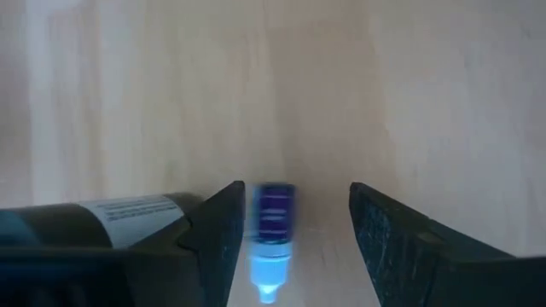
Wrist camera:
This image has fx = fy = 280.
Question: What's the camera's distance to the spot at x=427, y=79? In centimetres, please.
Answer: ~9.4 centimetres.

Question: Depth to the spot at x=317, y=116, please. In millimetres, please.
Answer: ~98 millimetres.

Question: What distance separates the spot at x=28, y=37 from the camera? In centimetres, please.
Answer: ~11.4 centimetres.

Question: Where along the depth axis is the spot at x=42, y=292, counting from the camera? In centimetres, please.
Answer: ~3.5 centimetres.

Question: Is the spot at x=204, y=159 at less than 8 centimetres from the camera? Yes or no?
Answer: No.

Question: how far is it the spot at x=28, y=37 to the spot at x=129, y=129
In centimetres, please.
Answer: ~6.0 centimetres.

